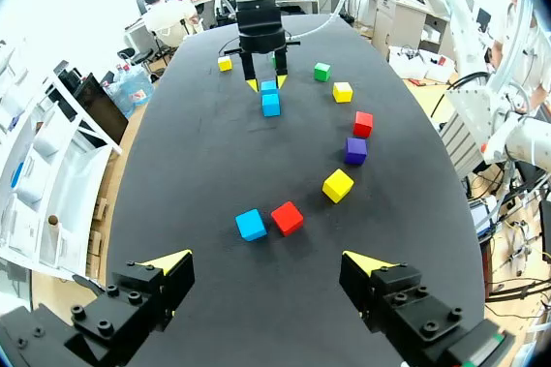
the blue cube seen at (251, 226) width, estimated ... 1.2 inches
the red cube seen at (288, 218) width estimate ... 1.2 inches
